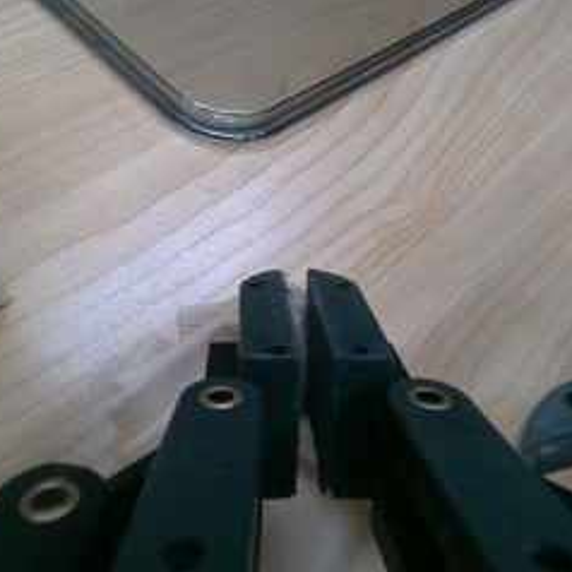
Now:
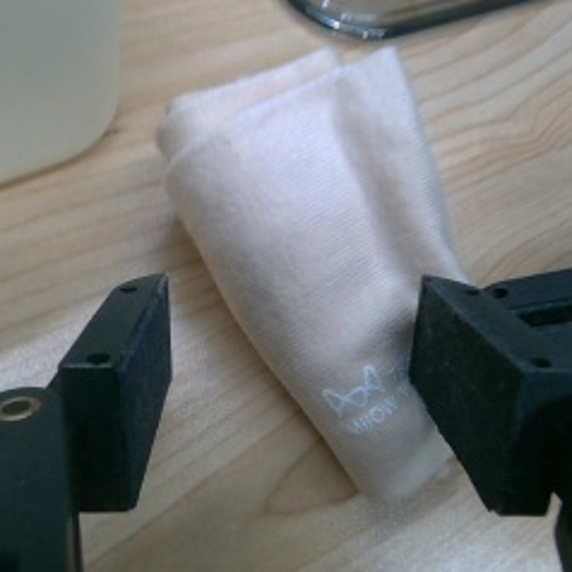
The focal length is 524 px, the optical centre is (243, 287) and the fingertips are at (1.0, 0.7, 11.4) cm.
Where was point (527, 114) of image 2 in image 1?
[409, 191]
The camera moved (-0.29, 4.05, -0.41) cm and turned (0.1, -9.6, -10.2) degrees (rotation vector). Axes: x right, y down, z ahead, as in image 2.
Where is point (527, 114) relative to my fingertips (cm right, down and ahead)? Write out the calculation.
Match in image 1: (409, 191)
Lens distortion: small
Corrected for the turn = (409, 191) rotated by (-0.1, 9.6, 10.2) degrees = (527, 226)
Shift in y = 226 - 114 = 112 px
Pixels from centre = 226 - 287 = -61 px
Depth = (focal length * move down - pixels from centre * move ahead) / shift = (524 * 4.05 - (-61) * (-0.41)) / 112 = (2122.2 - 25.01) / 112 = 2097.19 / 112 = 18.7 cm
Right of the camera = (x - centre x) * depth / focal length = (527 - 243) * 18.7 / 524 = 10.1 cm
Down from the camera = (y - centre y) * depth / focal length = (114 - 287) * 18.7 / 524 = -6.2 cm
From the fingertips = (right, down, depth) - fingertips = (10.1, -6.2, 18.7) - (1.0, 0.7, 11.4) = (9.1, -6.9, 7.3) cm
If I closed now, would that point be between the fingertips? no
